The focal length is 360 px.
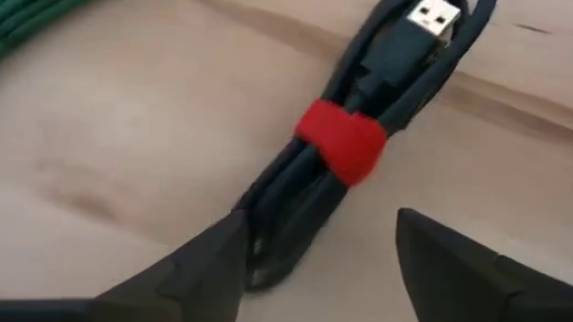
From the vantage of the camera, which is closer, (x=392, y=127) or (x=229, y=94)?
(x=392, y=127)

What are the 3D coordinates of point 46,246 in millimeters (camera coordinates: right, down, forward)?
(-93, 33, 140)

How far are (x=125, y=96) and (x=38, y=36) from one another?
1.57 inches

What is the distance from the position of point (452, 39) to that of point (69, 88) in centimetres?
13.9

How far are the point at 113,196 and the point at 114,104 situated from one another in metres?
0.035

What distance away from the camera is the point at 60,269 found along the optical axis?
0.140m

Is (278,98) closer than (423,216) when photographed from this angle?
No

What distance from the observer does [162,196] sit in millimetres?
138

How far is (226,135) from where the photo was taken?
0.449 feet

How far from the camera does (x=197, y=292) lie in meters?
0.062

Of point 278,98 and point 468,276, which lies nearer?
point 468,276

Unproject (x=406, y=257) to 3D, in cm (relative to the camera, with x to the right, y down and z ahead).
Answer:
(3.3, 2.6, 9.8)

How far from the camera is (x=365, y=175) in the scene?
0.367 feet

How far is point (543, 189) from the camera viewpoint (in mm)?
135

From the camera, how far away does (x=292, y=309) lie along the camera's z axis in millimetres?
139

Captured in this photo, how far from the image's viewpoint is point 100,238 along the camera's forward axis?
139 mm

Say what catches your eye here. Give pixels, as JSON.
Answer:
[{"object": "black usb cable", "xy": [396, 58]}]

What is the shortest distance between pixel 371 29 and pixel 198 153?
76 mm
